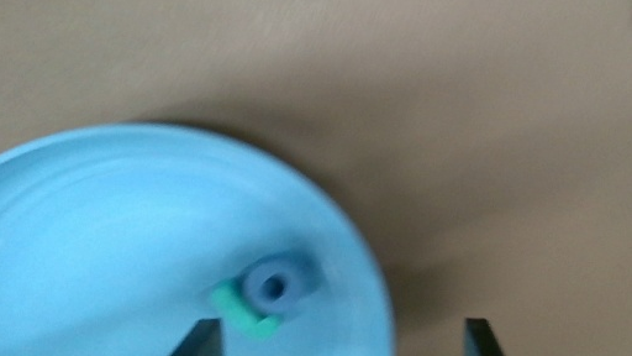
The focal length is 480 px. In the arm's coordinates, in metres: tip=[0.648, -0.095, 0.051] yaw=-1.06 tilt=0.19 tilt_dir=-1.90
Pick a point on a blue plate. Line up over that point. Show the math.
Blue plate: pixel (111, 228)
Going straight down, the gripper lands at: (337, 273)
Offset right in the picture ~ -0.094 m
Offset up in the picture ~ 0.024 m
Picture right, in the arm's axes = (cos(yaw), sin(yaw)) = (cos(-1.06), sin(-1.06)) = (0.489, -0.872)
Picture up, in the arm's axes = (-sin(yaw), cos(yaw)) = (0.872, 0.489)
Move = offset right * picture right + offset up * picture up = -0.094 * (0.489, -0.872) + 0.024 * (0.872, 0.489) = (-0.025, 0.094) m
Goal = tip + move = (0.648, -0.095) + (-0.025, 0.094) = (0.623, -0.001) m
Distance to move = sqrt((-0.025)**2 + 0.094**2) = 0.097 m
Lined up to begin with (within 0.02 m)? 0.097 >= 0.02, so no
